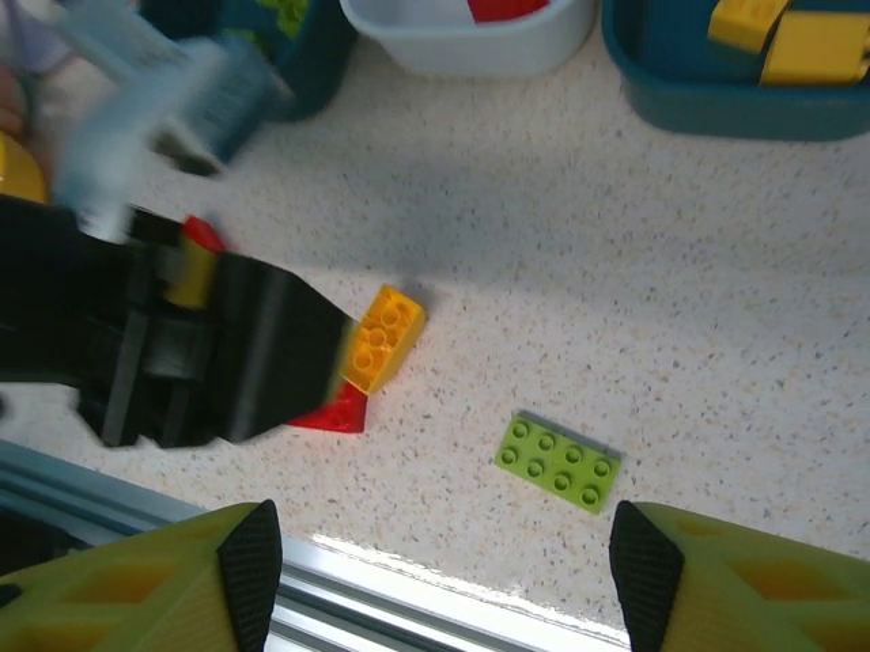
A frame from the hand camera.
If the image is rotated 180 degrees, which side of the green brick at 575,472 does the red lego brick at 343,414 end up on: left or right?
right
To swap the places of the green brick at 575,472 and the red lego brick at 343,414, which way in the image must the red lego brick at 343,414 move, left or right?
right
